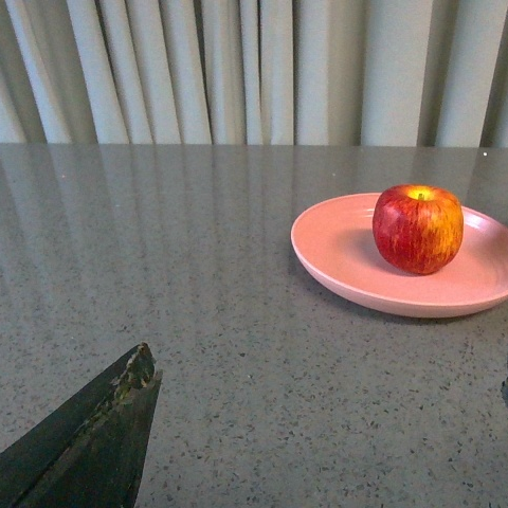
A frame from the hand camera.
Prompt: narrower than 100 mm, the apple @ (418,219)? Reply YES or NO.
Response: YES.

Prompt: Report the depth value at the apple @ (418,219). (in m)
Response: 0.310 m or so.

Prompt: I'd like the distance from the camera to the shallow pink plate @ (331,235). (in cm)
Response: 39.6 cm, roughly.

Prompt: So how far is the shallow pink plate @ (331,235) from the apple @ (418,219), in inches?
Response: The distance is about 4.0 in.

